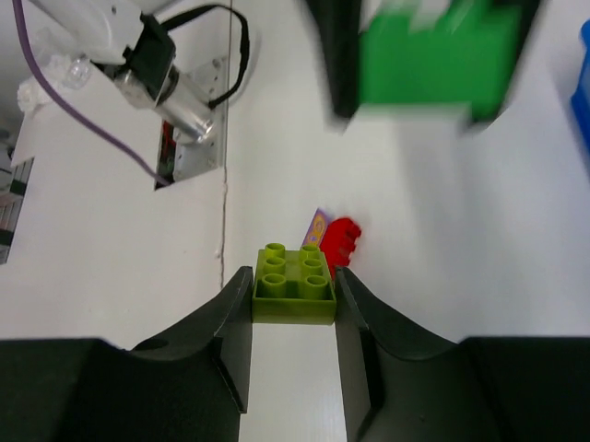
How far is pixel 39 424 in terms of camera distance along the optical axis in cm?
3.0

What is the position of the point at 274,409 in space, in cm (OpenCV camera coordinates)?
(-2.7, 17.9, 35.0)

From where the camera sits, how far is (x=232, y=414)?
0.303 feet

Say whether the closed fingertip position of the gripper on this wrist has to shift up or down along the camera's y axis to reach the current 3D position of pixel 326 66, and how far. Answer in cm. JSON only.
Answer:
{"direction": "up", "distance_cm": 6.1}

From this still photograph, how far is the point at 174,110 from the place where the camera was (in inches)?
19.08

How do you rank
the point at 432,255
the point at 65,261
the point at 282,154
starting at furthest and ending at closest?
the point at 65,261
the point at 282,154
the point at 432,255

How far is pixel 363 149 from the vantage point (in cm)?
40.0

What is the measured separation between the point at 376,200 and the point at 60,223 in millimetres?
573

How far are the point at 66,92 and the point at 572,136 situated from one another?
930 mm

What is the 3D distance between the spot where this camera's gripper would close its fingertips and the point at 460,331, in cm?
21.2

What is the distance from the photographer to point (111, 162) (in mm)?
624

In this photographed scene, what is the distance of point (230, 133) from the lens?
0.510 m

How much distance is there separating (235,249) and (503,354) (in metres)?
0.416

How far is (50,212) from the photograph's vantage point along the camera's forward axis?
2.192ft

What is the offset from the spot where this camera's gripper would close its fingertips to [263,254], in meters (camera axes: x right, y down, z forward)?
(-0.015, -0.008, 0.019)

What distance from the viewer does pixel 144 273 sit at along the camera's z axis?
493mm

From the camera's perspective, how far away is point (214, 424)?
7.3 cm

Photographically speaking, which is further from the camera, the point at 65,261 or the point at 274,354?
the point at 65,261

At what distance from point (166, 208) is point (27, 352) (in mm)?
511

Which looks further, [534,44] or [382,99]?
[534,44]

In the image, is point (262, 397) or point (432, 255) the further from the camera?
point (262, 397)

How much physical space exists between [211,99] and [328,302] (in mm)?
467

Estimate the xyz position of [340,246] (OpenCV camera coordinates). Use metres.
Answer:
(0.037, 0.020, 0.349)

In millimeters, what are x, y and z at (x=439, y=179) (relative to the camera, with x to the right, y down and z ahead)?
(133, -45, 349)

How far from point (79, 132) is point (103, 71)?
0.368m

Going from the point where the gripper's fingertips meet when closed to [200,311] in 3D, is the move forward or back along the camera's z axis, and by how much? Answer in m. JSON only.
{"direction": "back", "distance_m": 0.050}

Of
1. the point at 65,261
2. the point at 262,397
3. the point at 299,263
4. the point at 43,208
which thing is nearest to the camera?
the point at 299,263
